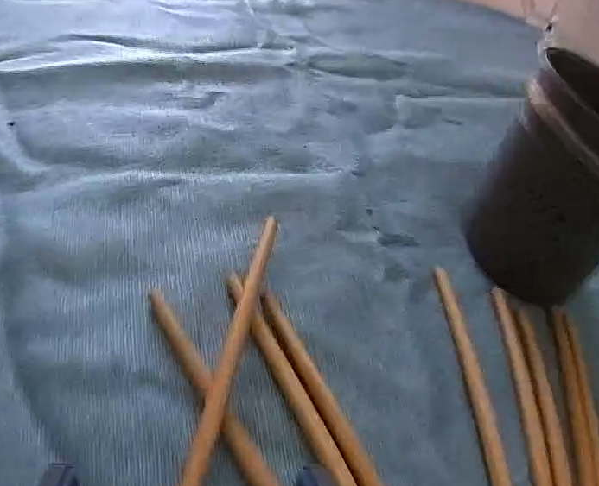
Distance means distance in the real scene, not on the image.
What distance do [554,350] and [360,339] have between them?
104 mm

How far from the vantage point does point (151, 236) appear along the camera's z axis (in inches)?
8.48

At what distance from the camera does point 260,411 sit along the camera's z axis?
0.580 feet

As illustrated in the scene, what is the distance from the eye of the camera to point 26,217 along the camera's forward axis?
0.678 feet

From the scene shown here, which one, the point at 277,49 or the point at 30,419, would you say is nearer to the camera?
the point at 30,419

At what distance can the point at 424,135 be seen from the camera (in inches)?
12.43

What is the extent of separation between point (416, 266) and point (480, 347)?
0.047 metres

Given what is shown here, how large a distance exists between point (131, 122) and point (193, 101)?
0.128ft

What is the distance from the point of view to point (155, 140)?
25.6cm

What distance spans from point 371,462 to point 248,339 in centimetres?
6.4

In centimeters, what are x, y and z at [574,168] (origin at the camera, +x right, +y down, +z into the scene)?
(11.3, -3.4, 19.6)

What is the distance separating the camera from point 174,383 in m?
0.175

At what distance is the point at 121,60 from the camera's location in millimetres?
300

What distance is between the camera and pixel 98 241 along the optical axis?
0.680 ft

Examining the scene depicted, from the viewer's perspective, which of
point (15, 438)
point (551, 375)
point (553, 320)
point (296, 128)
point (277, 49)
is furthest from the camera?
point (277, 49)

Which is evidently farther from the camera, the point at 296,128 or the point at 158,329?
the point at 296,128

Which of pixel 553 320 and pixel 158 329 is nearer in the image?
pixel 158 329

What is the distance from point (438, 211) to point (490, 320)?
0.065 metres

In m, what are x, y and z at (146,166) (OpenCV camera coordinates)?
(-0.070, -0.038, 0.242)

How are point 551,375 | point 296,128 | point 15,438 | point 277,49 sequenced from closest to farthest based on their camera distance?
point 15,438, point 551,375, point 296,128, point 277,49

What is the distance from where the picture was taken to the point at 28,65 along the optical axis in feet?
0.934

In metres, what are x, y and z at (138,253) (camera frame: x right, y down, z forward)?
(-0.064, 0.003, 0.208)

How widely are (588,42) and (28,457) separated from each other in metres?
0.567
